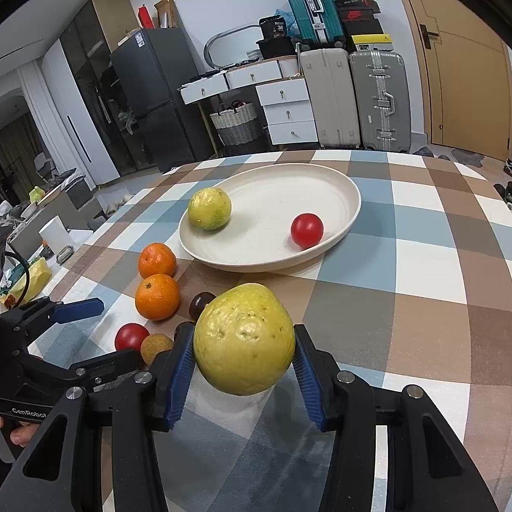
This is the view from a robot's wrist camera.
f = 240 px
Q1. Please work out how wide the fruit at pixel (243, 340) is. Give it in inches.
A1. 1.8 inches

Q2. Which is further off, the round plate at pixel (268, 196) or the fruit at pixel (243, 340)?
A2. the round plate

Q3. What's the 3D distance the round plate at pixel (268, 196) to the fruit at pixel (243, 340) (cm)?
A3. 26.1 centimetres

